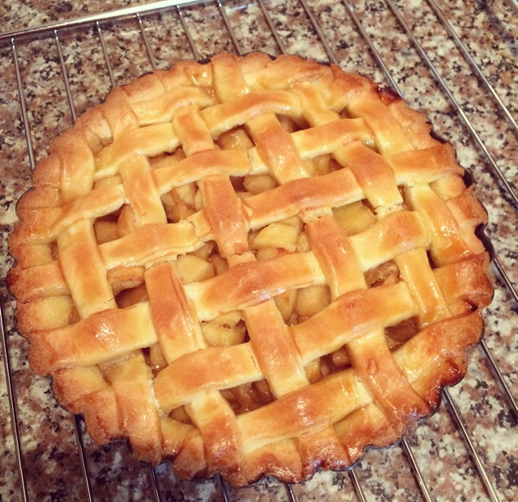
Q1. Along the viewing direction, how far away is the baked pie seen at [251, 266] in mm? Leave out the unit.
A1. 423

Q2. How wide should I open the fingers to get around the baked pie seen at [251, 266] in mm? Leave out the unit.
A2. 240

